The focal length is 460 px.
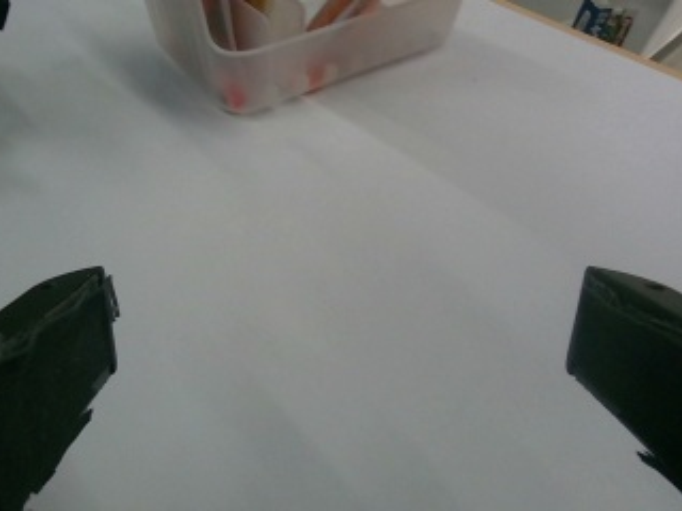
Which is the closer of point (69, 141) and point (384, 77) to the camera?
point (69, 141)

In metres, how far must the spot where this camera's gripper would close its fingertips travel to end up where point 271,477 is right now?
0.101

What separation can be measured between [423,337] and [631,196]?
0.173m

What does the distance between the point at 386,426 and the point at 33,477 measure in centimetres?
14.7

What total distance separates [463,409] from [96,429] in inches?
5.85

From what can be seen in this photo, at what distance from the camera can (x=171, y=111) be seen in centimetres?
30.6

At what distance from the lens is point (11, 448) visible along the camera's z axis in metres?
0.055

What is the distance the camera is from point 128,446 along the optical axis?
0.174m

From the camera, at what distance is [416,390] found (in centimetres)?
19.8

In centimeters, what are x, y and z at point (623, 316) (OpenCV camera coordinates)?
(4.5, 1.0, 7.9)

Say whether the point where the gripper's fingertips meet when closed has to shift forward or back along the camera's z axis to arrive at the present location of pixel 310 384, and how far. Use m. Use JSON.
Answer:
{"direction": "forward", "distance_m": 0.084}

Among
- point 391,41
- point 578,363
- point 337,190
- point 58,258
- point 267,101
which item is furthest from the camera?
point 391,41

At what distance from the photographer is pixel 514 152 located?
0.311m

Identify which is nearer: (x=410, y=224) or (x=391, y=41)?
(x=410, y=224)

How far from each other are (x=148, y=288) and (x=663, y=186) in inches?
12.14

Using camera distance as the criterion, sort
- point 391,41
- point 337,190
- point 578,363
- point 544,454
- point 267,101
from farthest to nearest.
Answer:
point 391,41 → point 267,101 → point 337,190 → point 544,454 → point 578,363

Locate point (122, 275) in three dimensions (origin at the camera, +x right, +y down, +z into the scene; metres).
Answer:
(-0.109, 0.010, 0.223)

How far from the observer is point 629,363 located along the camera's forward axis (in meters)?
0.078

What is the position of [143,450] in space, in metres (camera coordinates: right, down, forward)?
(-0.077, 0.076, 0.174)

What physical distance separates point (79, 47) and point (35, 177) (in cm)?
15.0

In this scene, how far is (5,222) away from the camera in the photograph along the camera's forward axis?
0.235 metres

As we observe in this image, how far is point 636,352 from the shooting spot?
3.02 inches

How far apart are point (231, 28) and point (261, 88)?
3.8cm

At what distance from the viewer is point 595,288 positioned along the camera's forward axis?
0.085m

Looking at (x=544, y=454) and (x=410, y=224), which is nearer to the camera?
(x=544, y=454)

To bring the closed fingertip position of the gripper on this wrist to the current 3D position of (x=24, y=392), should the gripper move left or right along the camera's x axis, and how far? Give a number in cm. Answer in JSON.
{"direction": "left", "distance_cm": 4.1}

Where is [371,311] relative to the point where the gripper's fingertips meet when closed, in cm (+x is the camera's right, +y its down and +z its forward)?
(1.5, 2.0, 10.9)
